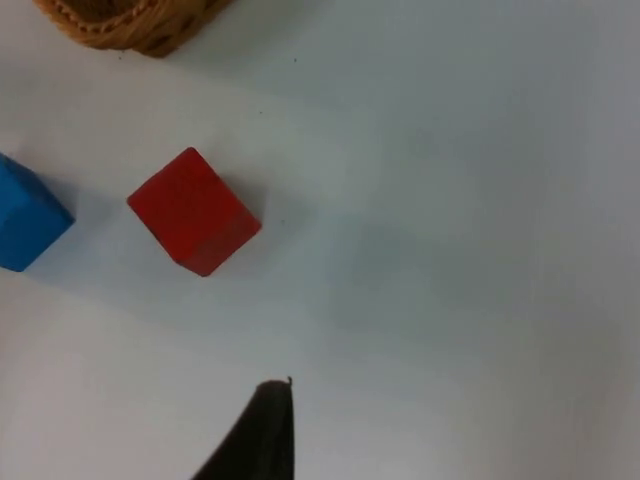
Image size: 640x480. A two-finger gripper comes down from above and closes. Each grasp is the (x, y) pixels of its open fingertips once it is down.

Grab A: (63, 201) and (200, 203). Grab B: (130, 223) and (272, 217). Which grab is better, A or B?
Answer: B

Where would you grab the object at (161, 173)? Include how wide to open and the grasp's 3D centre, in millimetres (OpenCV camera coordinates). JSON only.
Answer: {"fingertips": [[155, 257], [246, 180]], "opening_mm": 71, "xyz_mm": [-70, -23, 365]}

